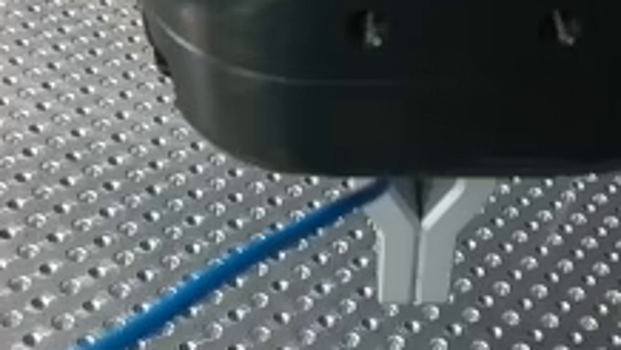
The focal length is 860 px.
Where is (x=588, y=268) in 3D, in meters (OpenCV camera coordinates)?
(0.143, 0.048, 0.439)

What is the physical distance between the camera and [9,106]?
1.518 ft

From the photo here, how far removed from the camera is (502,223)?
1.504 feet

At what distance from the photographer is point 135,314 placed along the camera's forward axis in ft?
1.20

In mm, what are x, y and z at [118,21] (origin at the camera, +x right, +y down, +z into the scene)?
(-118, -94, 552)

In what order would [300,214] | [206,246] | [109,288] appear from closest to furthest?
[109,288] < [206,246] < [300,214]

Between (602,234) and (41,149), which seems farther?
(602,234)

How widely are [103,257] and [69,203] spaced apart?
0.04 m

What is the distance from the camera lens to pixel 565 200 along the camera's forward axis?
1.591 feet

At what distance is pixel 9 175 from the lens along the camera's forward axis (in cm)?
41.9

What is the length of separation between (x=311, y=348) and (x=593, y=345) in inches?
5.34

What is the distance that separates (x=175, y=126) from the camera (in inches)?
18.67

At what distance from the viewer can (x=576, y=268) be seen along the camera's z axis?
1.435 ft

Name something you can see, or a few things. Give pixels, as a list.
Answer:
- thin blue cable (92, 348)

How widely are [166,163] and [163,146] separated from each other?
15 millimetres

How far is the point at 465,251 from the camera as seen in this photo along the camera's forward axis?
434 mm

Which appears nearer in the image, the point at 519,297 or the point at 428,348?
the point at 428,348

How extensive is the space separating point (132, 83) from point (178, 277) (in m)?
0.15
